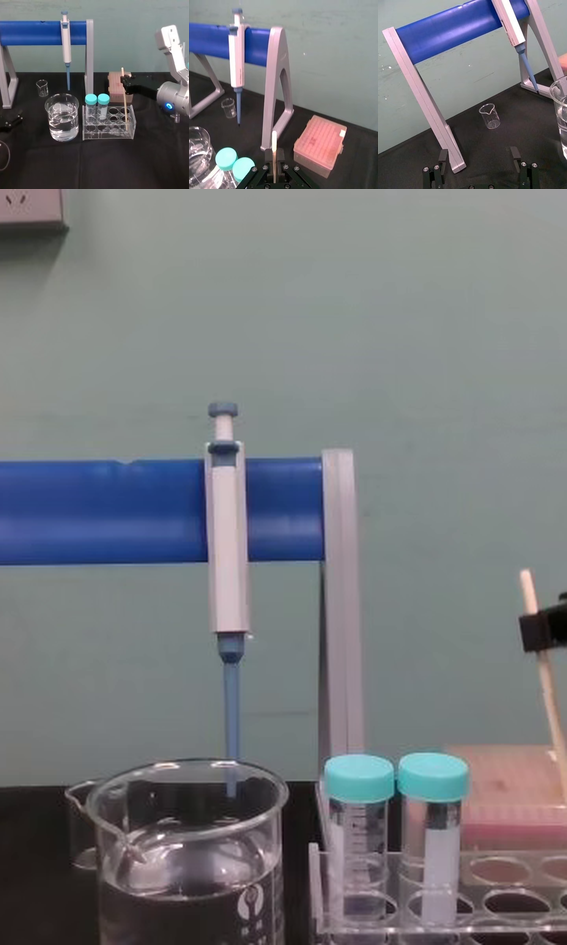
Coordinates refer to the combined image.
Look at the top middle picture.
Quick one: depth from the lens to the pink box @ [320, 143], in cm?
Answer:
From the lens, the pink box @ [320, 143] is about 33.7 cm away.
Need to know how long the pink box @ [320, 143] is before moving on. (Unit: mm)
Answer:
The actual length of the pink box @ [320, 143] is close to 126 mm.
